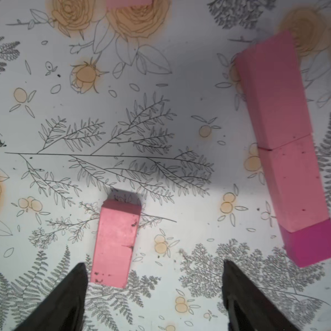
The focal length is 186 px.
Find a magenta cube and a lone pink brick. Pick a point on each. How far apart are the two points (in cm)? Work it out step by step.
Magenta cube: at (310, 243), depth ~ 13.5 cm
Lone pink brick: at (116, 246), depth ~ 13.8 cm
Difference in the image plane ~ 14.1 cm
Depth difference = 13.8 - 13.5 = 0.3 cm
Straight-line distance = sqrt(difference in the image plane**2 + depth difference**2) = sqrt(14.1**2 + 0.3**2) = 14.1 cm
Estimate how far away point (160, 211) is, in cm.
14.8
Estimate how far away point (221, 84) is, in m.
0.128
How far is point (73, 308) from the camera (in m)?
0.083
